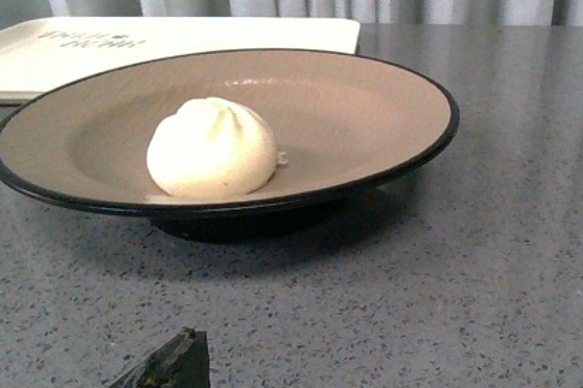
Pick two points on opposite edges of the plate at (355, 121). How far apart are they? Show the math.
Physical size ~ 21.0 cm
Edges: (1, 178), (447, 92)
Size in pixels = sqrt((447 - 1)**2 + (178 - 92)**2) = 454 px
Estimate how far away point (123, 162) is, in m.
0.291
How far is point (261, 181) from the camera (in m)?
0.253
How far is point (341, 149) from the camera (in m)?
0.304
